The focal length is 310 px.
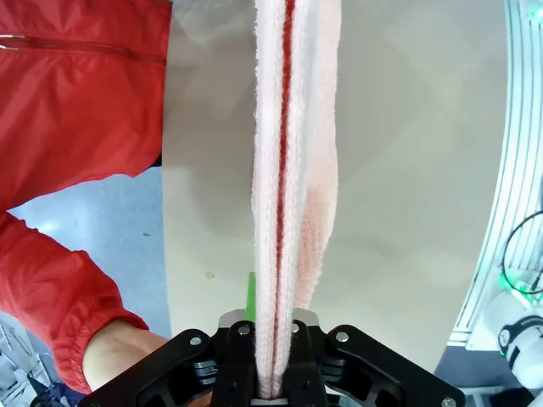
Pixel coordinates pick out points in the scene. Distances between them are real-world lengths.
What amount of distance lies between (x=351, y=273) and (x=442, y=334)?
0.787ft

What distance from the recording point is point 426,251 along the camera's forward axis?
0.48 meters

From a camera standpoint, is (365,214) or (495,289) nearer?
(365,214)

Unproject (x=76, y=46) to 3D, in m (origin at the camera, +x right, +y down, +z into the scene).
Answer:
(-0.261, -0.219, 0.315)

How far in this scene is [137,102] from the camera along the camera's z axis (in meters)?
0.47

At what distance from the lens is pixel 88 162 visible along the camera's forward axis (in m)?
0.44

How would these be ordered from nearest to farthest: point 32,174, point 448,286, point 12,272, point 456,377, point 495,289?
point 12,272 < point 32,174 < point 448,286 < point 495,289 < point 456,377

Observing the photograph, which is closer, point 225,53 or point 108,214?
point 225,53

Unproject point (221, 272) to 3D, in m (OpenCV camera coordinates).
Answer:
(-0.096, 0.124, 0.582)

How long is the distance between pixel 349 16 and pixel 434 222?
1.198ft

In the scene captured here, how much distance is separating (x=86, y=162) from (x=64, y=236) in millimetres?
1929

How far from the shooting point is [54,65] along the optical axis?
29.5 cm

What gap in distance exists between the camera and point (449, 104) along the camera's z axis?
41.2 cm

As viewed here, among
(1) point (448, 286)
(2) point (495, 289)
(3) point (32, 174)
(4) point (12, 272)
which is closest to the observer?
(4) point (12, 272)

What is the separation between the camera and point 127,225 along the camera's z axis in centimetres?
170.7

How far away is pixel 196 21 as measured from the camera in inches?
18.45

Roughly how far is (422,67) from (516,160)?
0.34 meters

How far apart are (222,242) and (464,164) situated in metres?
0.45

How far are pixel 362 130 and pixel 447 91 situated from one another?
15.8cm

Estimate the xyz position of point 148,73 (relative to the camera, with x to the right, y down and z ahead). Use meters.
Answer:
(-0.212, -0.235, 0.472)

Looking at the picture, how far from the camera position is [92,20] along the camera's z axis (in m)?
0.32

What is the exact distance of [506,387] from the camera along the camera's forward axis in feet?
4.91
